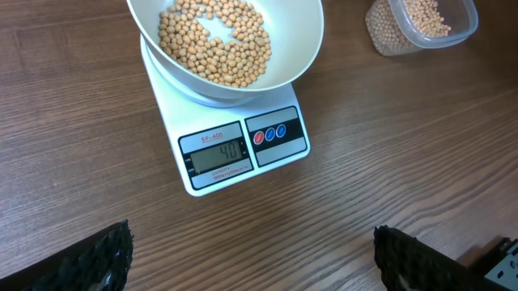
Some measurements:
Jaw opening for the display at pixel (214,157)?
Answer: approximately 2.1 cm
